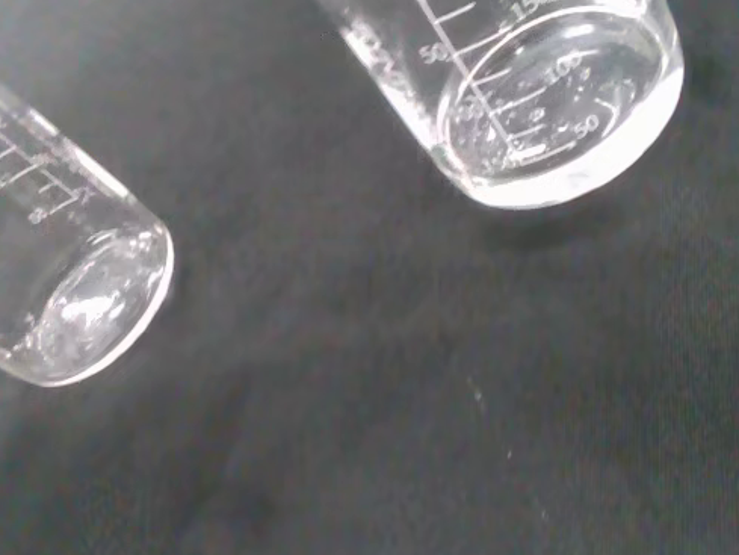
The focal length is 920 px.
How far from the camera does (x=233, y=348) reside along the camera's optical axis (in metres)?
0.245

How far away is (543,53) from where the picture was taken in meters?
0.183

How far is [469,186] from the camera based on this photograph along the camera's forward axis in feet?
0.716

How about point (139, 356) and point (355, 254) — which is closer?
point (355, 254)

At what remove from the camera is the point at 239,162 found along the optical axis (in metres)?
0.293

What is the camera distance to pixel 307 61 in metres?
0.306

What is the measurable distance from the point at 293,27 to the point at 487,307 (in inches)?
6.20

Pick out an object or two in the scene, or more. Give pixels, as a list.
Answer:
- close beaker (537, 65)

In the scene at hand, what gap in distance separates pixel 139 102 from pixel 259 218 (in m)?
0.109

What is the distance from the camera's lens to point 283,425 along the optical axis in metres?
0.220

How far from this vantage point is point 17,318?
25.3cm

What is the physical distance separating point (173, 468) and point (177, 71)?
0.572 ft

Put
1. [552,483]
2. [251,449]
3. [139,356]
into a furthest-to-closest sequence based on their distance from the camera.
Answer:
[139,356], [251,449], [552,483]

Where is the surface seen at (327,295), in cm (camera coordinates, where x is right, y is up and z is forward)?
(-1.1, -0.5, 23.7)

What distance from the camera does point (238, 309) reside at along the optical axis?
0.253m

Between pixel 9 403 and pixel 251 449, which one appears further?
pixel 9 403

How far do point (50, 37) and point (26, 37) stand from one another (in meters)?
0.024

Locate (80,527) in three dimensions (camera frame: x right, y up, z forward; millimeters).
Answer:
(-73, -63, 237)
